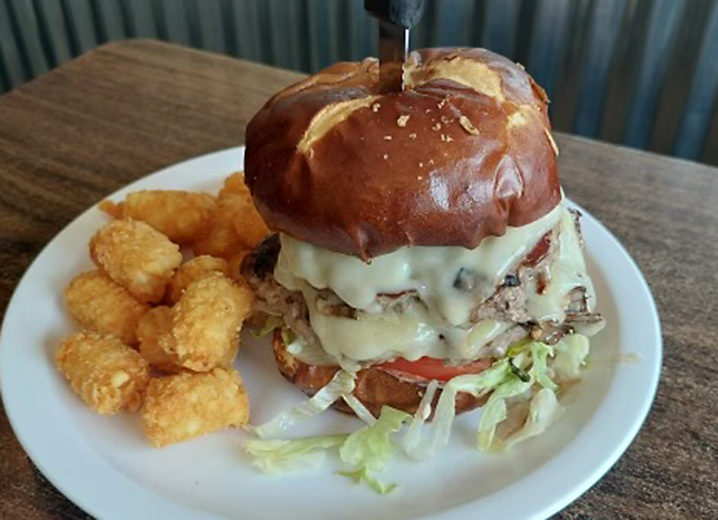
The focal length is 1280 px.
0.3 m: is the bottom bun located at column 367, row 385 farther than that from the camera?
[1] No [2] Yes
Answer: [2] Yes
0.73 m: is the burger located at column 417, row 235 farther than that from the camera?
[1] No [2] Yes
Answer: [1] No
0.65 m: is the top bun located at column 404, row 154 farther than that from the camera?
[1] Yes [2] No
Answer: [2] No
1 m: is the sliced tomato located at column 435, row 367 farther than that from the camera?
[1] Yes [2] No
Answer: [2] No
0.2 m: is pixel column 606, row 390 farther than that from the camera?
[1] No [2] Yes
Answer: [2] Yes
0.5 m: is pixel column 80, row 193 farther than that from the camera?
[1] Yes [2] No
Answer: [1] Yes
